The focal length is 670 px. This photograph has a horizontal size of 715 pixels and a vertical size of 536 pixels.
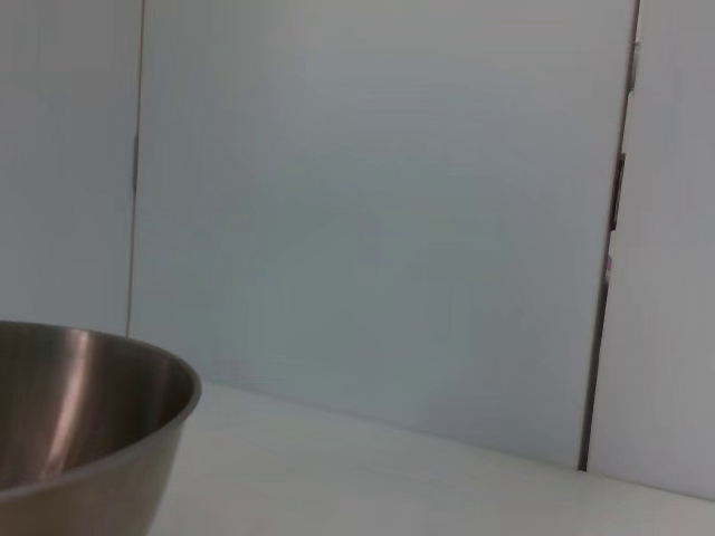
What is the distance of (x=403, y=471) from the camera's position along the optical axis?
0.431 meters

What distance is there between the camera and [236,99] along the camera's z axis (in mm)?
543

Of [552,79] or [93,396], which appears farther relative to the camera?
[552,79]

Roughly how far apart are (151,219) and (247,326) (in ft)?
0.428

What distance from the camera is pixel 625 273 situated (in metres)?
0.432

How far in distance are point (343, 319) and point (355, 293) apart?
2.4 cm

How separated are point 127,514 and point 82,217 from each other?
47.4 cm

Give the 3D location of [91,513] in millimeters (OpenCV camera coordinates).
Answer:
(-73, 65, 183)

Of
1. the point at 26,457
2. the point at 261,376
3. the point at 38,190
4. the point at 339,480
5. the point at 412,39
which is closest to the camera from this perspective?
the point at 26,457

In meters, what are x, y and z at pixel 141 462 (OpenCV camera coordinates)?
(-0.065, 0.056, 0.198)

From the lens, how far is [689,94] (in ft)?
1.338

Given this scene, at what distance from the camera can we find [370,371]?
1.690ft

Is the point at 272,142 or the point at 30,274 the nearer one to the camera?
the point at 272,142

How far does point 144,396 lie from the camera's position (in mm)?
296

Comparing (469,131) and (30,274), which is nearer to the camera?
(469,131)

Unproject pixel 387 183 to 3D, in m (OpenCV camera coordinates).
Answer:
(0.016, -0.063, 0.494)

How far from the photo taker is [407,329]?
1.637 ft

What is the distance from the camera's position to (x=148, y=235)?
0.593 metres

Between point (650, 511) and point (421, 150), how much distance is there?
274mm

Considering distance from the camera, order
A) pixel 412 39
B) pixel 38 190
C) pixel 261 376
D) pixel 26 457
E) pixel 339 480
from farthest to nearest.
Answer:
1. pixel 38 190
2. pixel 261 376
3. pixel 412 39
4. pixel 339 480
5. pixel 26 457

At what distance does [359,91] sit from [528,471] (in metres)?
0.291

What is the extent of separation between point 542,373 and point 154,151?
1.202 ft

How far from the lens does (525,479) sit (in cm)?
43.5
